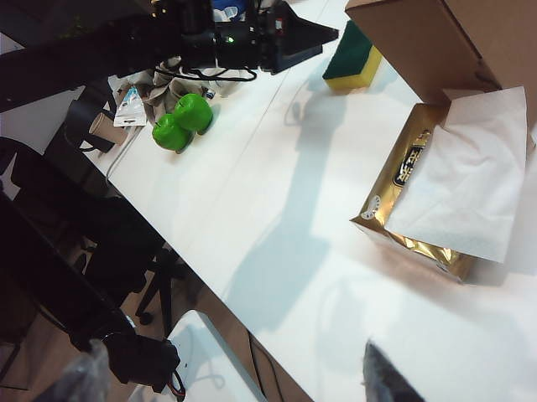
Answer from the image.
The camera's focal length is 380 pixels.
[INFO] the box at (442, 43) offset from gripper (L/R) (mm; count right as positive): 126
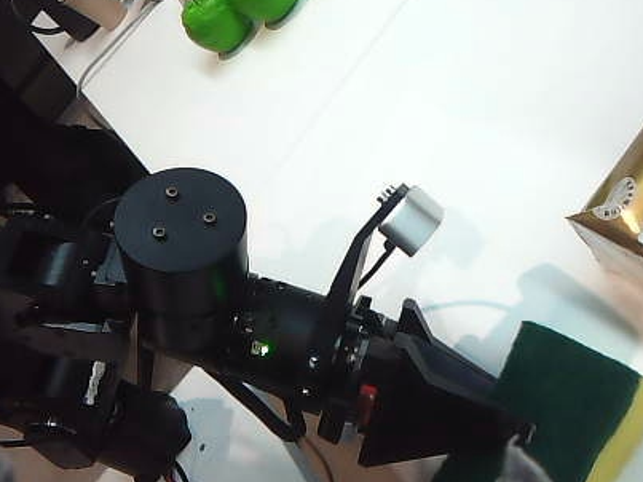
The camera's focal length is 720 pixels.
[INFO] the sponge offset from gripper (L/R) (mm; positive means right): 128
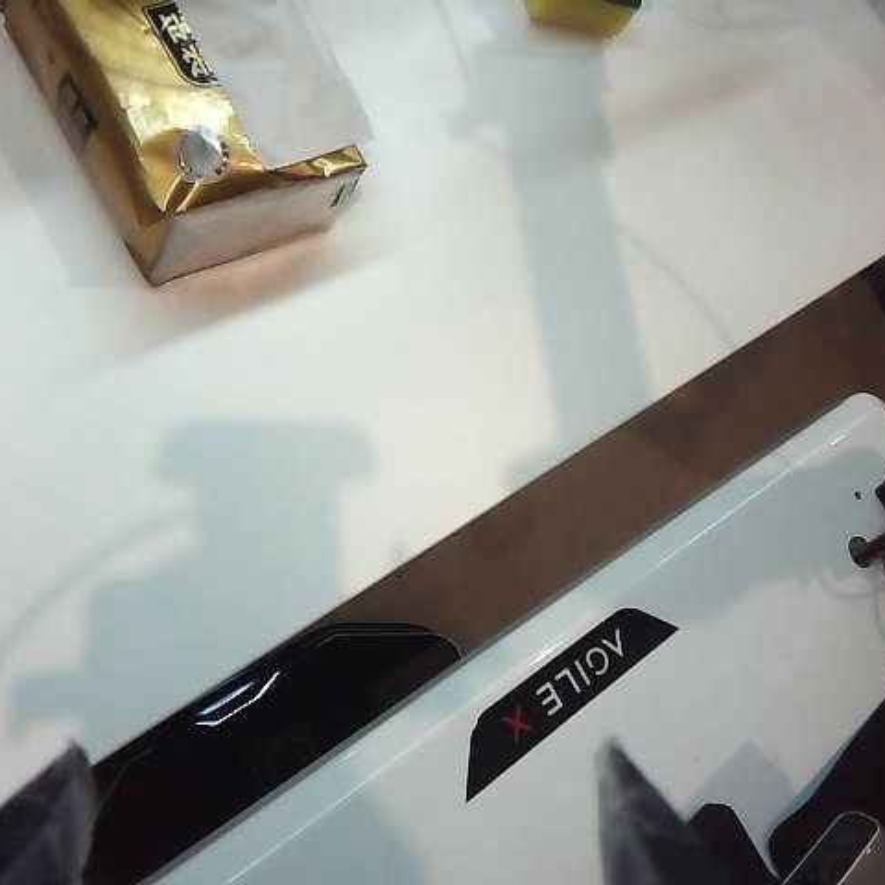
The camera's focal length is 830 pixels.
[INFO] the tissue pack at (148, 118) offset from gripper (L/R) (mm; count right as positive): -104
